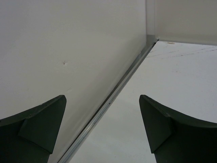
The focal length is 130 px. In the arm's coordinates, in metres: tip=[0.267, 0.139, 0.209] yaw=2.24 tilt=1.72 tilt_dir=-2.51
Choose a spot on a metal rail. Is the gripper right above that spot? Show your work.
Metal rail: pixel (111, 98)
Spot straight below the gripper: (124, 159)
Error right in the picture: about -0.022 m
Error up in the picture: about 0.180 m
Picture right, in the arm's axes = (cos(yaw), sin(yaw)) = (cos(2.24), sin(2.24)) = (-0.620, 0.784)
Picture up, in the arm's axes = (-sin(yaw), cos(yaw)) = (-0.784, -0.620)
Move = error right * picture right + error up * picture up = -0.022 * (-0.620, 0.784) + 0.180 * (-0.784, -0.620) = (-0.127, -0.129) m
Target = tip + move = (0.267, 0.139) + (-0.127, -0.129) = (0.140, 0.010) m
Length of the move = sqrt((-0.127)^2 + (-0.129)^2) = 0.181 m
Lined up (within 0.02 m)? 0.181 >= 0.02, so no
